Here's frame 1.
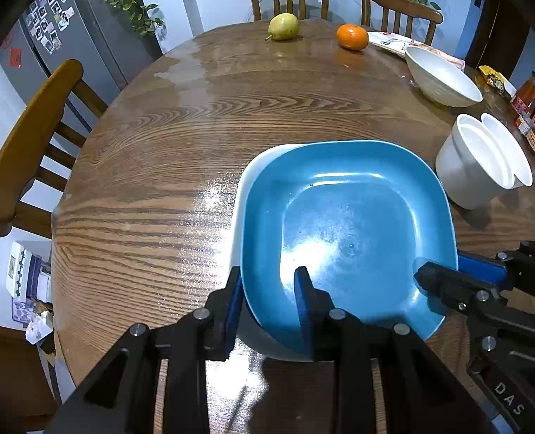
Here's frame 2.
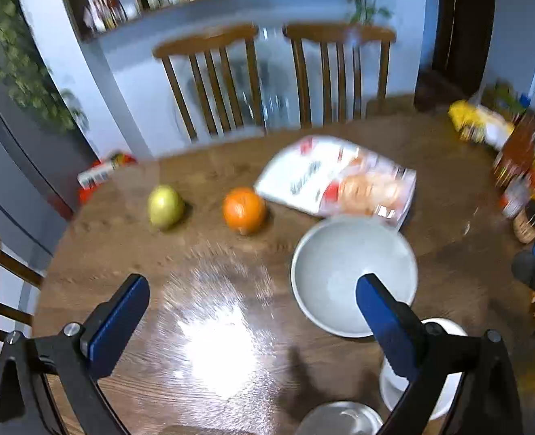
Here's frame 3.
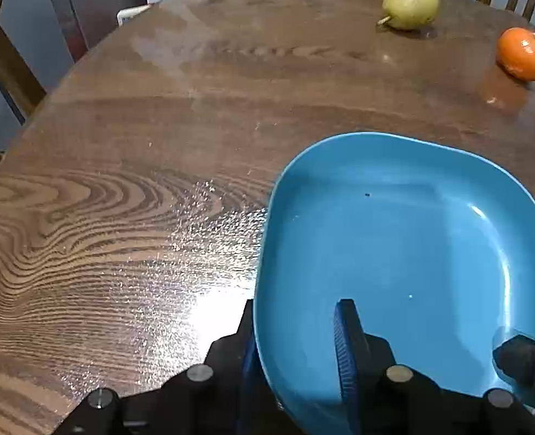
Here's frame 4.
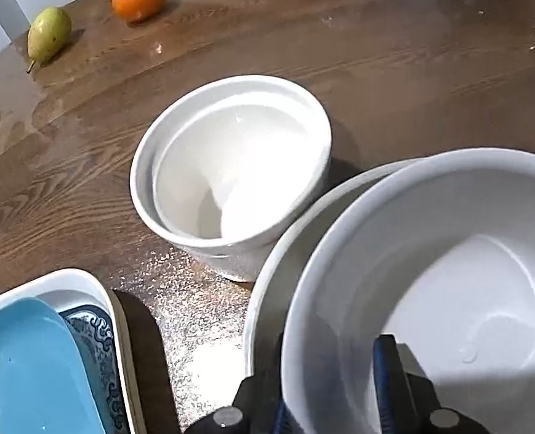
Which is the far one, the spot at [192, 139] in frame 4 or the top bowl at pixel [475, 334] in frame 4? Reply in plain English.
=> The spot at [192, 139] in frame 4, by depth.
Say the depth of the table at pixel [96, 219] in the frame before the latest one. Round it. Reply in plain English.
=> 18 centimeters, roughly.
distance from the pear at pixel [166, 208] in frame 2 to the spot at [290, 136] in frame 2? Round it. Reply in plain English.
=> My estimate is 28 centimeters.
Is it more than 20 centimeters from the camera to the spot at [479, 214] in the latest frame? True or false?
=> False.
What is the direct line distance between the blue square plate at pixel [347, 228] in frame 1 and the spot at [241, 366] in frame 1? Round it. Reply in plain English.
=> About 12 centimeters, straight-line.
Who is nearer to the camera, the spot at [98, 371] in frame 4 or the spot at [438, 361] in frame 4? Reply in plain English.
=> The spot at [438, 361] in frame 4, it seems.
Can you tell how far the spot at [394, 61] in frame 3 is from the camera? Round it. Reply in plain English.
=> Around 25 centimeters.
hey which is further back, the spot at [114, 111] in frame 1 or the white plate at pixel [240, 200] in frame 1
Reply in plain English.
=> The spot at [114, 111] in frame 1 is more distant.
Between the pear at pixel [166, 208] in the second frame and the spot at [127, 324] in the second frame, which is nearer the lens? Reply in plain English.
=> The spot at [127, 324] in the second frame sits closer.
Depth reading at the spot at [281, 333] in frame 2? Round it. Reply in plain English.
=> 28 centimeters from the camera.
